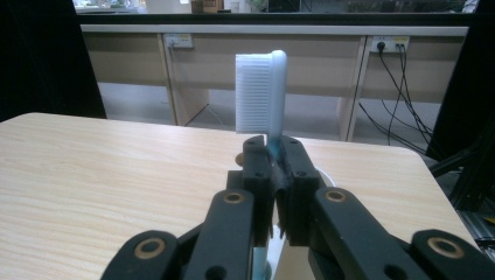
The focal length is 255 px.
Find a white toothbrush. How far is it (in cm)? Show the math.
Location: (260, 95)
Endpoints: (236, 105), (283, 105)
Apparent span = 283 - 236 = 47 px
True span ≈ 1.7 cm
Depth = focal length × true span / apparent span = 255 × 1.7 / 47 = 9.2 cm
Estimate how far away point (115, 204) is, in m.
0.304
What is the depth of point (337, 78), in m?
1.451
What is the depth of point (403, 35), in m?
1.249
